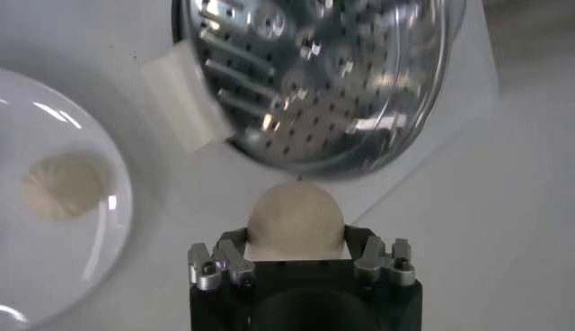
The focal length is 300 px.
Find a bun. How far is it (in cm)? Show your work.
Position in the image: (296, 218)
Edges: (249, 220), (343, 220)
Size in the image = 343 − 249 = 94 px
Physical size ≈ 7.6 cm
Depth = focal length × physical size ÷ size in the image = 300 × 7.6 ÷ 94 = 24.3 cm
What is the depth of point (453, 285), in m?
0.62
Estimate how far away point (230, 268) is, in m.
0.15
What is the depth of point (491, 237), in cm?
66.9
